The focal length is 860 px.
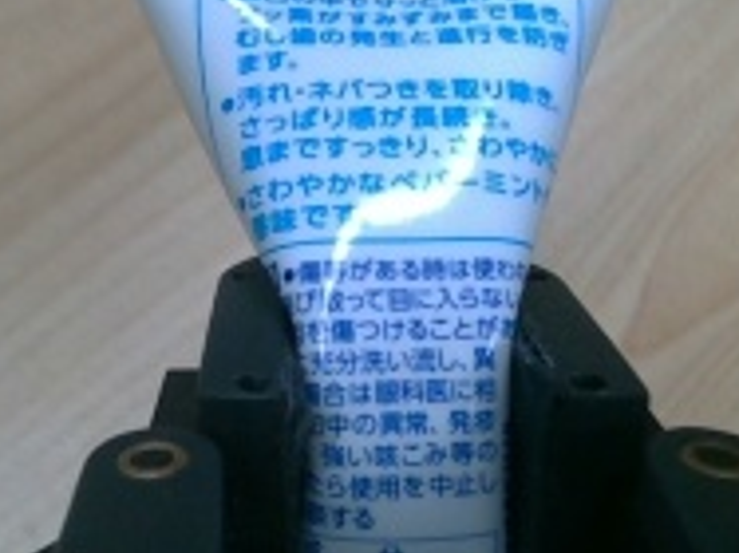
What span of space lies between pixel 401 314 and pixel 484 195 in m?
0.01

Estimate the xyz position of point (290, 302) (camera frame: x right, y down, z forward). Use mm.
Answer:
(-8, 3, 88)

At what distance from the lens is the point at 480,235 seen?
0.09 meters

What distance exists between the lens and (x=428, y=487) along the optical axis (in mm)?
84

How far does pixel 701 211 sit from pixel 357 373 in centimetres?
14.4

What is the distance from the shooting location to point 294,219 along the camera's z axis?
3.48 inches

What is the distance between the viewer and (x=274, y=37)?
91mm

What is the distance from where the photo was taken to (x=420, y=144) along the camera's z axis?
0.292ft

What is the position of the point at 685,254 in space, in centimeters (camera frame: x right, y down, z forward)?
(7.1, -0.5, 20.1)

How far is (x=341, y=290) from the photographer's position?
0.09 meters

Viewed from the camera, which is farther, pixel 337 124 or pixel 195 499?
pixel 337 124

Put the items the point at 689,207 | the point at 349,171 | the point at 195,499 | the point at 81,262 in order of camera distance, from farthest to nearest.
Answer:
the point at 689,207
the point at 81,262
the point at 349,171
the point at 195,499

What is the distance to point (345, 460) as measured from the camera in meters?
0.09

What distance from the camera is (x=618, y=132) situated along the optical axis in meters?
0.21

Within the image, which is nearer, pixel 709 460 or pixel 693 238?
pixel 709 460

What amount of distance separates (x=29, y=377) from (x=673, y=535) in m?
0.14

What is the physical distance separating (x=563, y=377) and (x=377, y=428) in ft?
0.06
